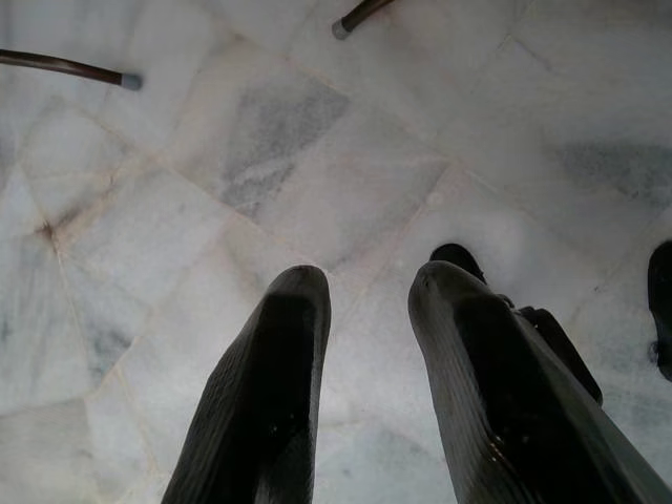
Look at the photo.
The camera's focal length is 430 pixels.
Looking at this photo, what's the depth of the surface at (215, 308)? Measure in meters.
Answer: 0.737 meters
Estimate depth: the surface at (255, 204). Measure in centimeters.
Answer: 71.6 centimeters
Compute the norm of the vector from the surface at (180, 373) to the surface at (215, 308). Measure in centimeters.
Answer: 13.9 centimeters
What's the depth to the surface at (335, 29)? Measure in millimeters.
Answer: 680 millimeters
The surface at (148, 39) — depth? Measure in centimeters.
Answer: 77.4 centimeters
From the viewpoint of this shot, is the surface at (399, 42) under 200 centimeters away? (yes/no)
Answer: Yes
